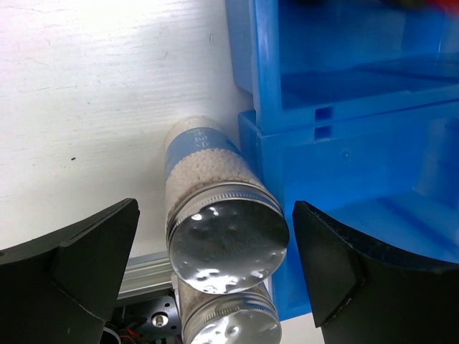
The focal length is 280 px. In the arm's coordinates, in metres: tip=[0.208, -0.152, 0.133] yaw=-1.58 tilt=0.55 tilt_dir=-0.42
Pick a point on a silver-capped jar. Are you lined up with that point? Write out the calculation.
Silver-capped jar: at (226, 236)
Going straight down, the gripper lands at: (213, 206)
Offset right in the image ≈ 0.001 m
Offset up in the image ≈ -0.002 m
Image right, in the arm's axes = (cos(yaw), sin(yaw)) = (cos(-1.58), sin(-1.58)) = (-0.009, -1.000)
Image up, in the arm's axes = (-sin(yaw), cos(yaw)) = (1.000, -0.009)
Move = offset right × image right + offset up × image up = 0.001 × (-0.009, -1.000) + (-0.002) × (1.000, -0.009) = (-0.002, -0.001) m
New position = tip + move = (0.208, -0.152) + (-0.002, -0.001) = (0.206, -0.153) m
Distance to move = √((-0.002)² + (-0.001)²) = 0.002 m
Lined up (within 0.02 m)? 0.002 < 0.02, so yes
